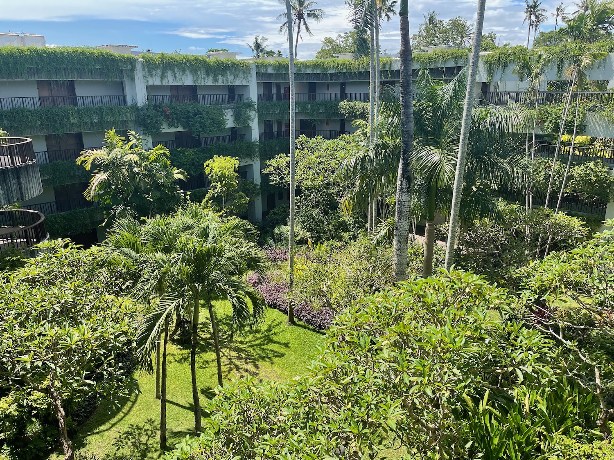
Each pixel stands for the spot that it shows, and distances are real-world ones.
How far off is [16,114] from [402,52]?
18811 millimetres

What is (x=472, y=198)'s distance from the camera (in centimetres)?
1301

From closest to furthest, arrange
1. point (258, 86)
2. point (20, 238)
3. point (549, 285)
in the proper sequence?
point (549, 285) → point (20, 238) → point (258, 86)

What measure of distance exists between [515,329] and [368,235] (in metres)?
9.67

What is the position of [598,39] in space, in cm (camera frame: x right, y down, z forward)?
(1743, -1144, 2625)

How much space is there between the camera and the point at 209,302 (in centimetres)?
1010

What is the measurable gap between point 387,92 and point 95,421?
12088 mm

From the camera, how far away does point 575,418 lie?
703 cm

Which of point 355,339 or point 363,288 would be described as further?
point 363,288

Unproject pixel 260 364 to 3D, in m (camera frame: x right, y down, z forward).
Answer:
(-1.50, 4.35, 14.12)

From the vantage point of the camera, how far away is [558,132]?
74.6 ft

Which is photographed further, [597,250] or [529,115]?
[529,115]

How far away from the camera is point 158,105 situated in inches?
1024

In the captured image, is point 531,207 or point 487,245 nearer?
point 487,245

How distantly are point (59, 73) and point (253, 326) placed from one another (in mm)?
16861

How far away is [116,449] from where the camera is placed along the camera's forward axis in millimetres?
10383

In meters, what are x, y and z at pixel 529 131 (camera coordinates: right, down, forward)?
(11.72, -5.20, 23.09)

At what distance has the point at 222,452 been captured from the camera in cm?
584

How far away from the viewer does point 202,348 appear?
49.9 feet

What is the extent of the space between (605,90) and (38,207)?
29.5 meters

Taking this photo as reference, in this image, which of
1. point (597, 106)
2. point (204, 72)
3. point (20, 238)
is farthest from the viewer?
point (204, 72)

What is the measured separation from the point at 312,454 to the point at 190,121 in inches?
979

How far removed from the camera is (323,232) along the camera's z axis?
23.4 meters
